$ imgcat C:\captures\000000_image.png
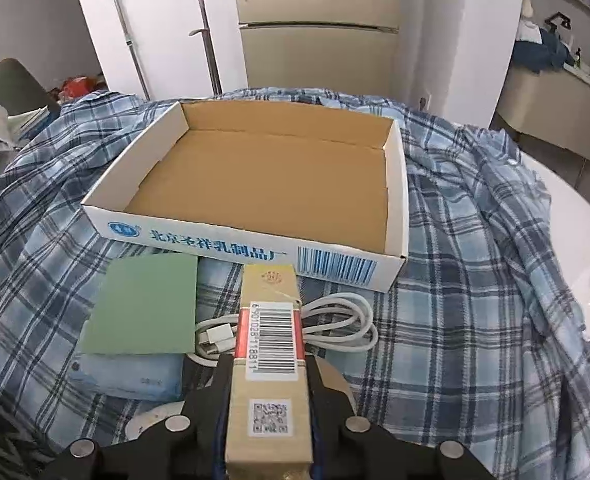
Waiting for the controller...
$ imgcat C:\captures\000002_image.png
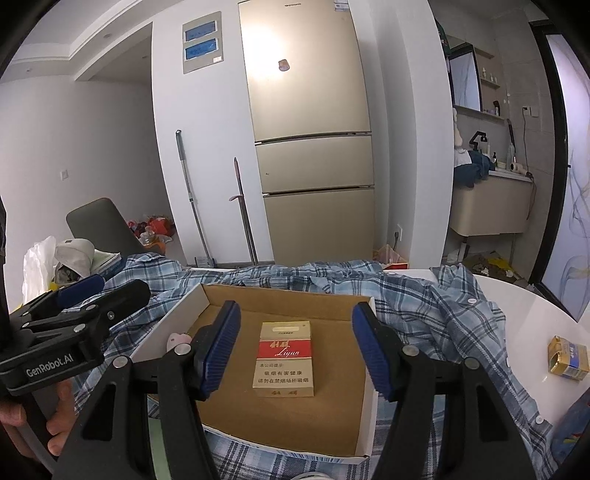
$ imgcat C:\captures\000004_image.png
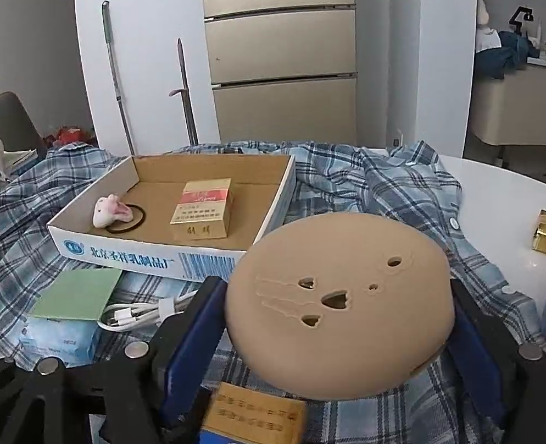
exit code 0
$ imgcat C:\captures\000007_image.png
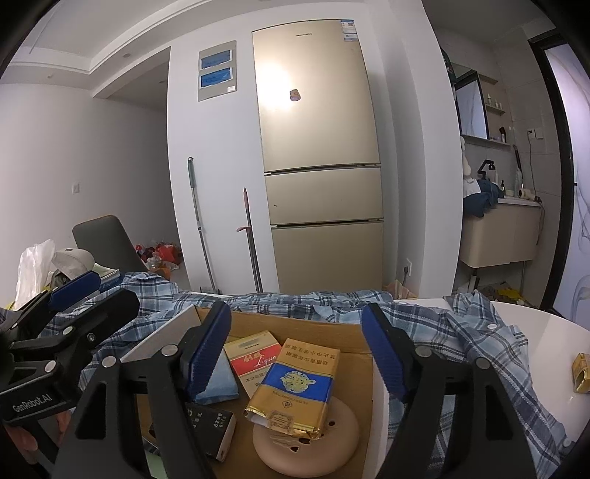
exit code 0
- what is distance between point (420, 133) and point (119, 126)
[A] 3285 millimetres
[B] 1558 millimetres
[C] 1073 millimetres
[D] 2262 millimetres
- A
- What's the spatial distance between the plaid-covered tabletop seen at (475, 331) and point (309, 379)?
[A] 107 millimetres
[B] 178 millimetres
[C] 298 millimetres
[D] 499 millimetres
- B
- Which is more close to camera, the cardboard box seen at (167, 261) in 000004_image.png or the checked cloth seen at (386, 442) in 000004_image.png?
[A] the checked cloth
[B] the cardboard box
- A
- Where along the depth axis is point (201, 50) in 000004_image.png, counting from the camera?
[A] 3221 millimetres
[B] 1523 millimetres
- B
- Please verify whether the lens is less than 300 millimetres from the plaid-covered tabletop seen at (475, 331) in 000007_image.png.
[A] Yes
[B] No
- A
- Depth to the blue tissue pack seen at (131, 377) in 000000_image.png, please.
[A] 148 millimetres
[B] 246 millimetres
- A
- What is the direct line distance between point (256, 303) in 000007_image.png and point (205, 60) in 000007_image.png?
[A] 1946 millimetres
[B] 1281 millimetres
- A
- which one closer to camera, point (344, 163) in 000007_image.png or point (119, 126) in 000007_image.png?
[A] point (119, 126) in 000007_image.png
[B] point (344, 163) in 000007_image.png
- B
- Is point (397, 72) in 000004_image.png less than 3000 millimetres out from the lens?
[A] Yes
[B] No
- A
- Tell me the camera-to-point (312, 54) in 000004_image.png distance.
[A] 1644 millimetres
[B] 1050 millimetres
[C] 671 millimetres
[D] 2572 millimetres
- B
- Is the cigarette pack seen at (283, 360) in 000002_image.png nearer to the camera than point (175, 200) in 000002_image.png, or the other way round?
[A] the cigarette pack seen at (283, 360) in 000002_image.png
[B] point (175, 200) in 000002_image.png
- A
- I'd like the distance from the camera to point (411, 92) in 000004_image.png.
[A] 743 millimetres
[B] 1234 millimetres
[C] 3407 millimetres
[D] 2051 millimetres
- B
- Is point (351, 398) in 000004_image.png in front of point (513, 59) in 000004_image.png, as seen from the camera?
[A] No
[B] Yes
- B
